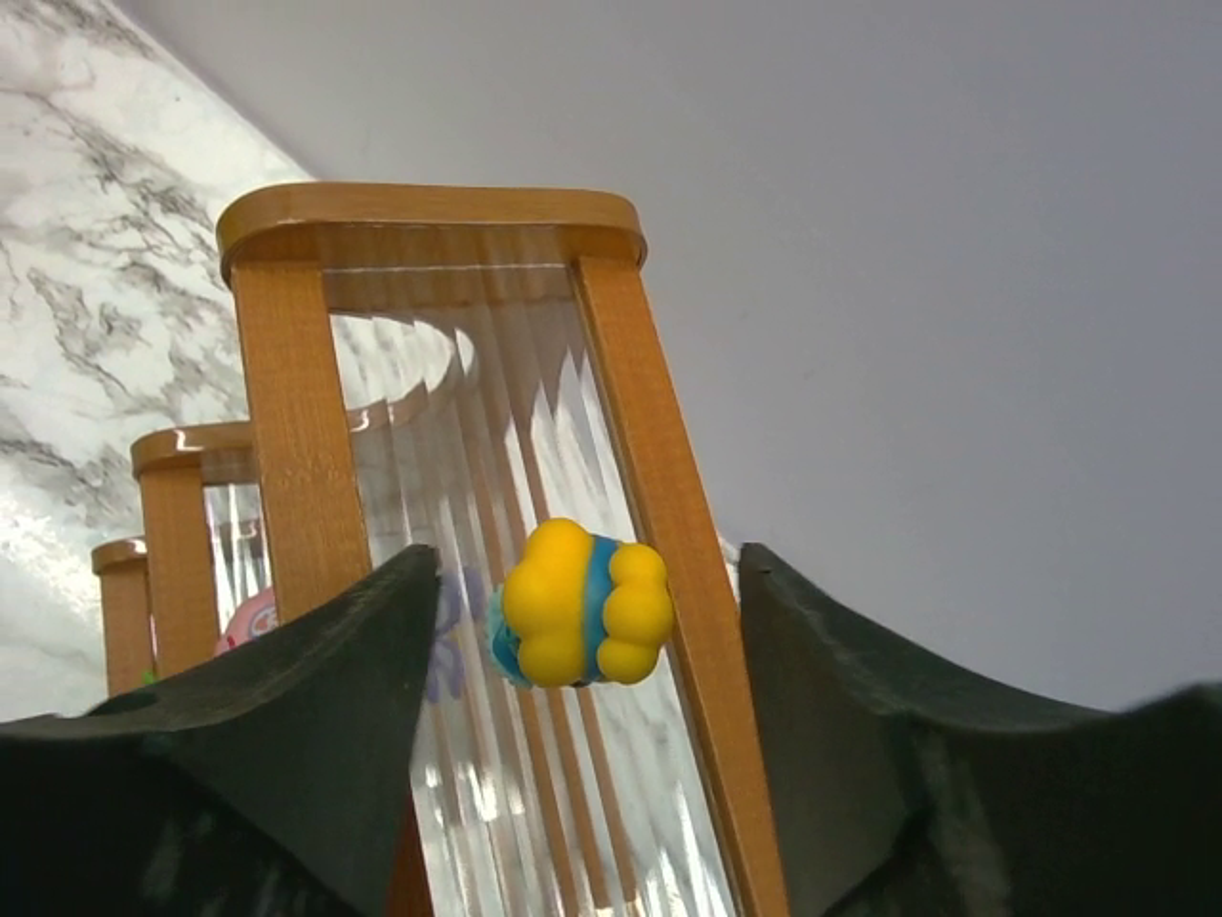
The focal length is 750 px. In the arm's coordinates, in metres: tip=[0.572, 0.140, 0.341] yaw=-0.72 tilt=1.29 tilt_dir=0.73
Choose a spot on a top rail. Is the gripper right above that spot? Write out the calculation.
Top rail: at (443, 205)
Going straight down, the gripper lands at: (585, 561)
Error right in the image ≈ -0.032 m
Error up in the image ≈ 0.086 m
Image right, in the arm's axes = (cos(yaw), sin(yaw)) = (cos(-0.72), sin(-0.72)) = (0.752, -0.659)
Image up, in the arm's axes = (-sin(yaw), cos(yaw)) = (0.659, 0.752)
Move = error right × image right + error up × image up = -0.032 × (0.752, -0.659) + 0.086 × (0.659, 0.752) = (0.033, 0.086) m
Goal = tip + move = (0.572, 0.140) + (0.033, 0.086) = (0.605, 0.226) m
Length of the move = √(0.033² + 0.086²) = 0.092 m
Lined up (within 0.02 m)? 0.092 ≥ 0.02, so no
